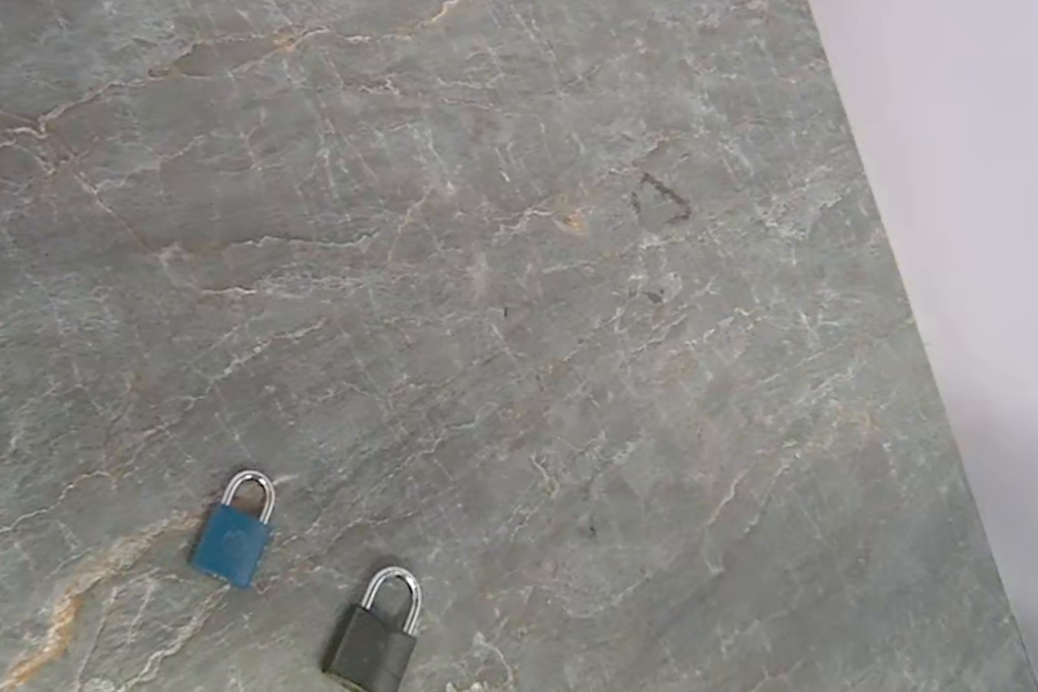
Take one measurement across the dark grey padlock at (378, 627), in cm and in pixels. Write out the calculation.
Actual span ≈ 5.4 cm
Opposite edges: (352, 689), (404, 567)
Span in pixels = sqrt((404 - 352)^2 + (689 - 567)^2) = 133 px
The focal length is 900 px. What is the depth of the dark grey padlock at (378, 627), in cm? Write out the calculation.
Distance = focal length * actual span / span in pixels = 900 * 5.4 / 133 = 36.5 cm
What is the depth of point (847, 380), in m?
0.607
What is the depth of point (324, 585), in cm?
37.8
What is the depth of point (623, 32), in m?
0.584
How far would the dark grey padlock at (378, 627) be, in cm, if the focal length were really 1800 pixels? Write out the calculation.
Distance = focal length * actual span / span in pixels = 1800 * 5.4 / 133 = 73.1 cm
